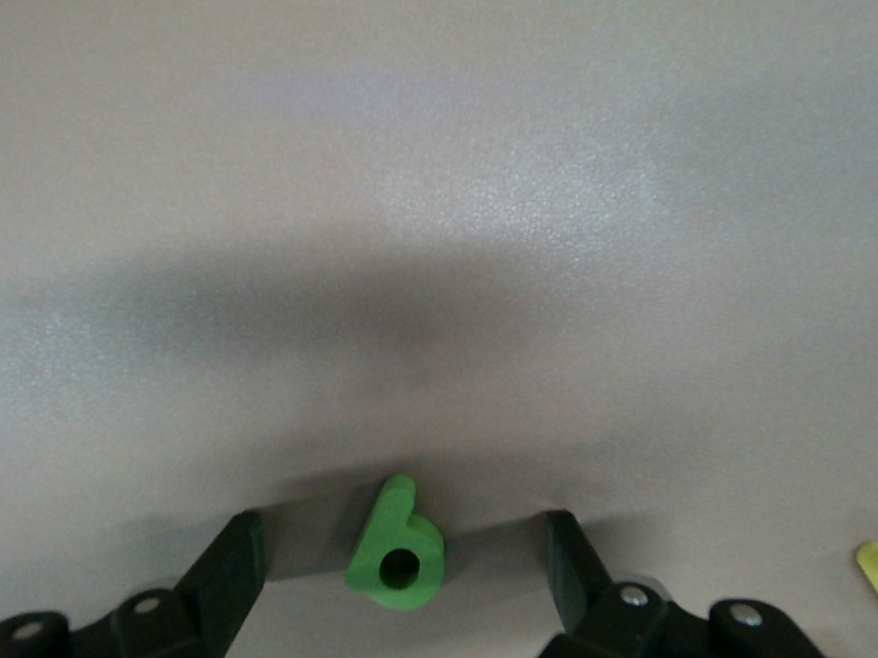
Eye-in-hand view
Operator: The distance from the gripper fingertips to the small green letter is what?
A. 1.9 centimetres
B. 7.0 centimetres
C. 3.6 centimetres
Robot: A.
